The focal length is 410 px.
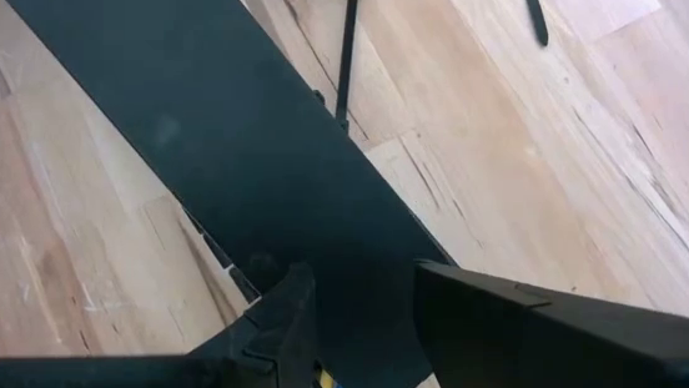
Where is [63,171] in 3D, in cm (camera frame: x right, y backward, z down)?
(-12.7, -17.5, -1.0)

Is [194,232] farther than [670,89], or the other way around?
[670,89]

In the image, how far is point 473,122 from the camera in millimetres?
188

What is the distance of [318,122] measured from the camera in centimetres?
11.6

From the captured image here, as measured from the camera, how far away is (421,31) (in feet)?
0.64

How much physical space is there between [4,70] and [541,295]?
237mm

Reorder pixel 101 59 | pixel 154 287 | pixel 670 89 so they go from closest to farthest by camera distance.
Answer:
pixel 101 59 < pixel 154 287 < pixel 670 89

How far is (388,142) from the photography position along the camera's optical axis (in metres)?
0.18

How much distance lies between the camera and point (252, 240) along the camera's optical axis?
4.45 inches

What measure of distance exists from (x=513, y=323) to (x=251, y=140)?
78 millimetres

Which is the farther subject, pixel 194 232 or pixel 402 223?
pixel 194 232

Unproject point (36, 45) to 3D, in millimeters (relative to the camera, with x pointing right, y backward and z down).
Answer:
(-146, -186, -71)

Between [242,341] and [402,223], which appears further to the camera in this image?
[402,223]

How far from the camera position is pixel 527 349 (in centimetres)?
6.3

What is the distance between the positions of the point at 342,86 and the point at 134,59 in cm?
9.7

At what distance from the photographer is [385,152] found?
0.18m

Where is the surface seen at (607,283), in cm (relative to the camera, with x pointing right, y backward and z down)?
(11.3, -17.8, 3.9)

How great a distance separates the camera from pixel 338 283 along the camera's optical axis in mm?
120

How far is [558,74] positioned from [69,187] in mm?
230

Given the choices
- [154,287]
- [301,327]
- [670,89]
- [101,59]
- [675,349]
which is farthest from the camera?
[670,89]

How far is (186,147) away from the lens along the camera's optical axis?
10.9 cm

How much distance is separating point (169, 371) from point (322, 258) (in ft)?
0.28

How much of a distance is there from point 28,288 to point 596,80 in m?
0.27
